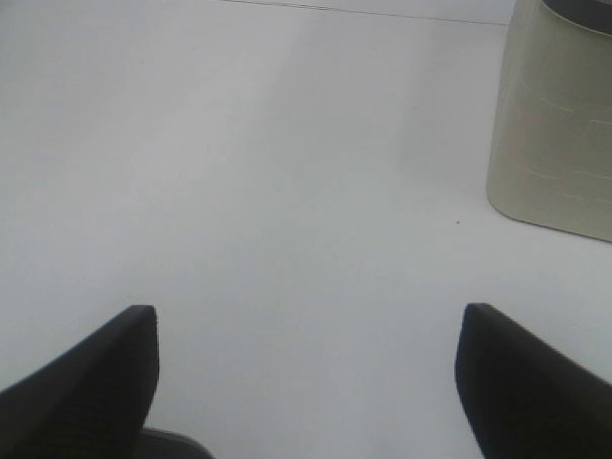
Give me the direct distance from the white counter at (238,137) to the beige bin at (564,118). 30.4 centimetres
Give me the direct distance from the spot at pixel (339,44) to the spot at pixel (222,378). 44.2 centimetres
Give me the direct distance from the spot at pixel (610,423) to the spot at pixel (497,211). 41.7 centimetres
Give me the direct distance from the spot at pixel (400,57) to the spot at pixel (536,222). 27.6 centimetres
